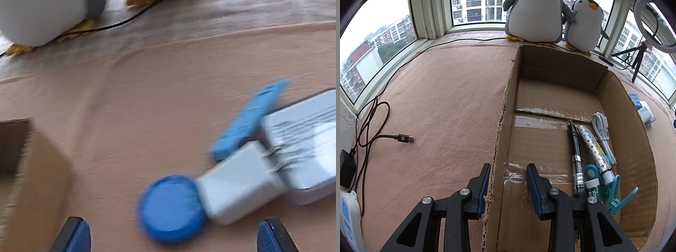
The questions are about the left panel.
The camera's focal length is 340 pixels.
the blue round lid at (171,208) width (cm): 5
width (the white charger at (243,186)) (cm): 5
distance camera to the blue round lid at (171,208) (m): 0.23
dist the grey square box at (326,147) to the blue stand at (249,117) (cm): 6
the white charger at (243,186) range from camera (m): 0.21
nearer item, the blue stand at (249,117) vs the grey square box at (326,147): grey square box
